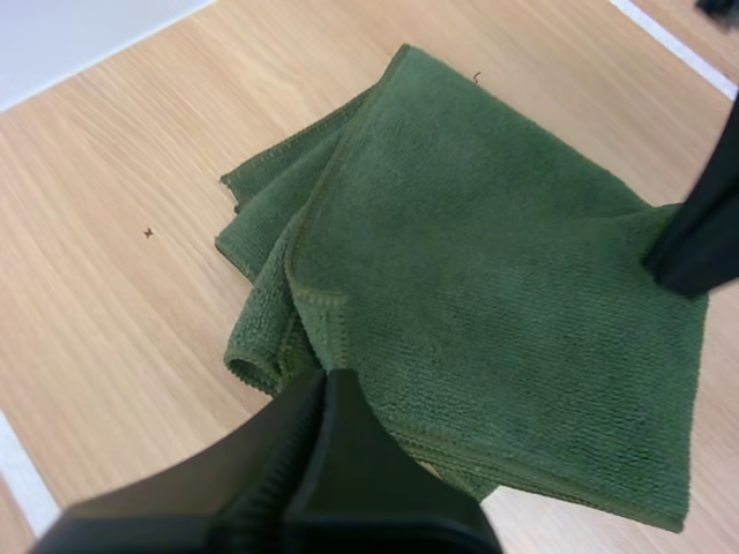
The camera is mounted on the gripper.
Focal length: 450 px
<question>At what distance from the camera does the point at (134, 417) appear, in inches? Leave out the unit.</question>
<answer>8.2</answer>
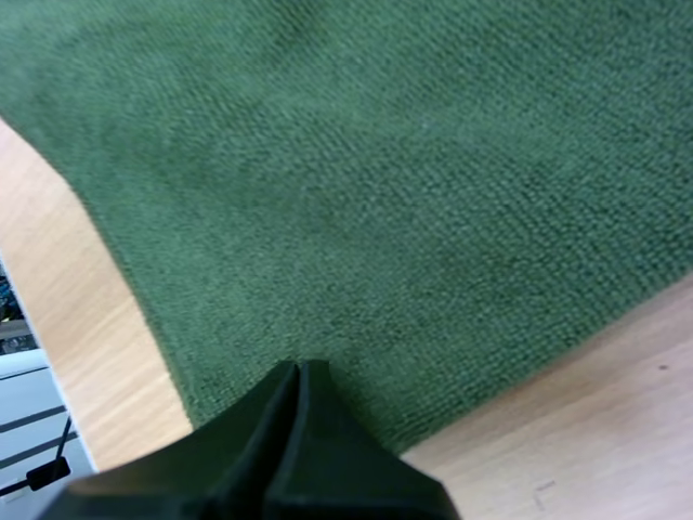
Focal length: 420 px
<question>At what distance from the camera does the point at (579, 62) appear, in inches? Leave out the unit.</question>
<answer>3.8</answer>
